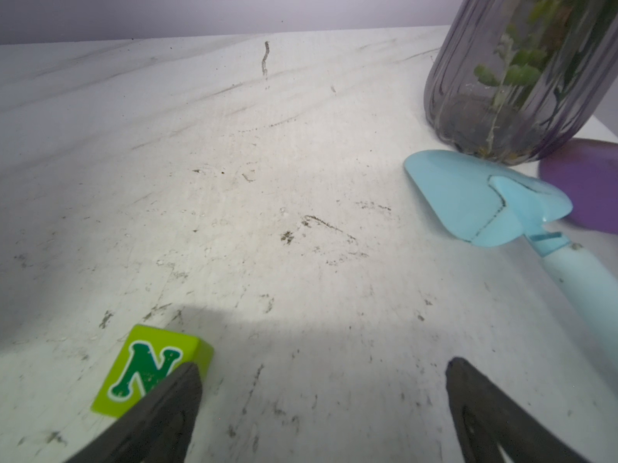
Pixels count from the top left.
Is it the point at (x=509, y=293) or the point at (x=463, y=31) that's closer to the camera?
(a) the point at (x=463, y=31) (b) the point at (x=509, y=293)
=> b
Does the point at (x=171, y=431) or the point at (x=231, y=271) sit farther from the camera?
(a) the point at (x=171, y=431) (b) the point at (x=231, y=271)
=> b
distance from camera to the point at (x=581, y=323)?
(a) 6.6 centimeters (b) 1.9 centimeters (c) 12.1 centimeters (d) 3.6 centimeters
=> c
